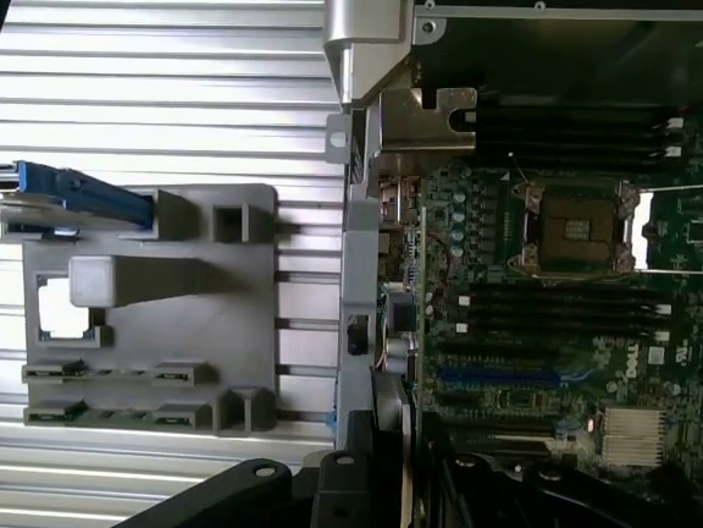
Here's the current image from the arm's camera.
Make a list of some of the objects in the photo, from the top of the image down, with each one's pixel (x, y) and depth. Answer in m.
- blue plastic part: [75, 191], 0.274 m
- blue plastic part: [455, 375], 0.377 m
- silver heat sink: [631, 436], 0.365 m

